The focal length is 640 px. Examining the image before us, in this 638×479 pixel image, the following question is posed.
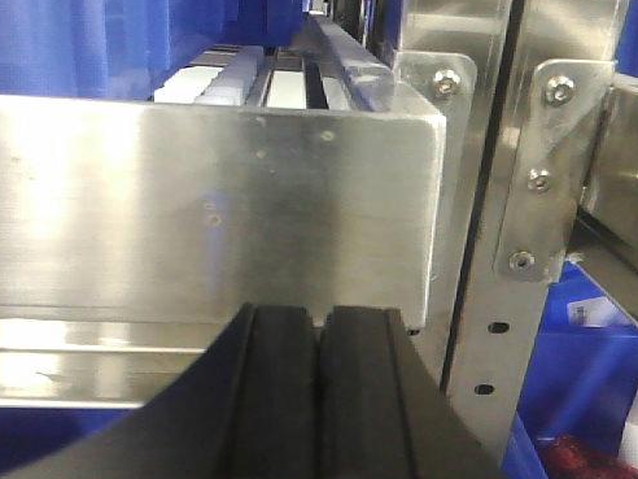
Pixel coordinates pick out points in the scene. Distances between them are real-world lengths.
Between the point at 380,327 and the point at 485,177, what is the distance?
0.804 feet

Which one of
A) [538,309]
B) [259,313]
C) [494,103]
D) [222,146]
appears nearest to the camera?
[259,313]

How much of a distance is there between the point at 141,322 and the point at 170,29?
166 millimetres

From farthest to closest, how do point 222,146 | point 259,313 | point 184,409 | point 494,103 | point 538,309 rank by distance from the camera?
1. point 538,309
2. point 494,103
3. point 222,146
4. point 259,313
5. point 184,409

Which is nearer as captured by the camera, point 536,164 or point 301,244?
point 301,244

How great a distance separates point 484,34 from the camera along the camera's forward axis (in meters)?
0.296

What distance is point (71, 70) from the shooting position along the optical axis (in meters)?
0.203

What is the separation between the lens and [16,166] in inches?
7.18

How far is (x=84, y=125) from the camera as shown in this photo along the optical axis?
181 mm

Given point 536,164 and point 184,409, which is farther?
point 536,164

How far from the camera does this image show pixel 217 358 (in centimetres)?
10.2

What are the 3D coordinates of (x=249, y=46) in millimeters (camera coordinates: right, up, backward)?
(-69, 193, -630)

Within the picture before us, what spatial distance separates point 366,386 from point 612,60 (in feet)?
0.938

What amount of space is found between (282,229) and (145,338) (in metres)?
0.057

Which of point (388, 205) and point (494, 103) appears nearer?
point (388, 205)

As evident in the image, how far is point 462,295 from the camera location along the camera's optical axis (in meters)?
0.383

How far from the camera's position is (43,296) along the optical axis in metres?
0.196

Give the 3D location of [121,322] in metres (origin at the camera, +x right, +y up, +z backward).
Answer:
(-0.062, -0.026, -0.202)

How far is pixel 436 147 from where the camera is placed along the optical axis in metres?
0.193

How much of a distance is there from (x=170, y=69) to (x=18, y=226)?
0.512 feet

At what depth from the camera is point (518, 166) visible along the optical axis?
334 mm

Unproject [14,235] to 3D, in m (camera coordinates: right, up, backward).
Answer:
(-0.090, 0.001, -0.189)

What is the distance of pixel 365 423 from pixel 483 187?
0.920 feet
